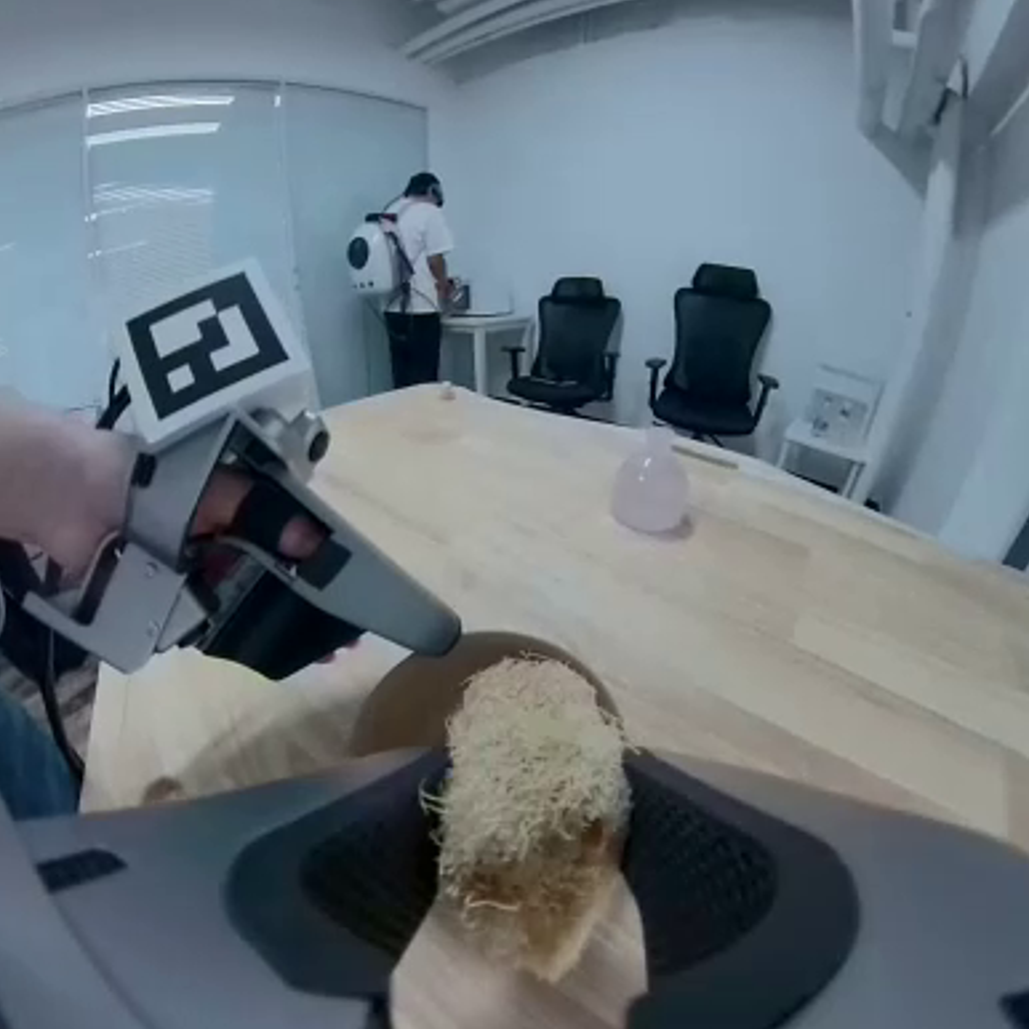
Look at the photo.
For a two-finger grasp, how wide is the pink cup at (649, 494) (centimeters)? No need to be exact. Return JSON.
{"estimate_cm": 7}
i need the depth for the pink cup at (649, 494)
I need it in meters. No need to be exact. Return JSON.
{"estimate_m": 0.38}
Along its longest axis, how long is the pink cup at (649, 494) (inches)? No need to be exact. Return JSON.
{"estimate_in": 4}
